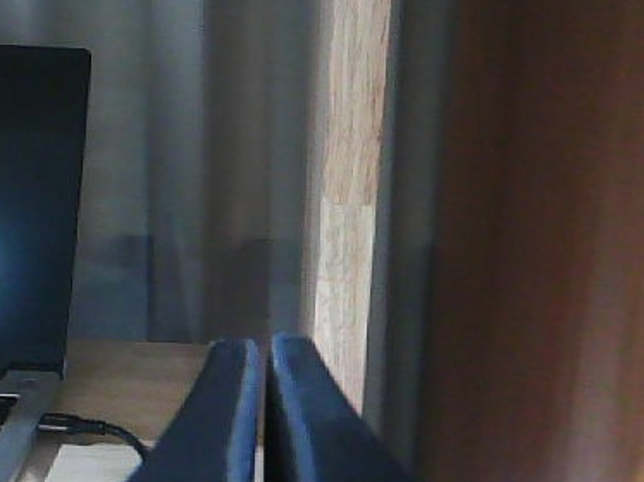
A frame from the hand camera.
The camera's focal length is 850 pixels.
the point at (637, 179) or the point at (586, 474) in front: the point at (637, 179)
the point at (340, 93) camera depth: 10.3 inches
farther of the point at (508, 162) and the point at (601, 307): the point at (508, 162)
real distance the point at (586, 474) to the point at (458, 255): 10.0 inches
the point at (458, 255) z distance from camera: 27.4 inches
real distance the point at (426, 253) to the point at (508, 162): 5.6 inches
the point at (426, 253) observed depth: 28.3 inches
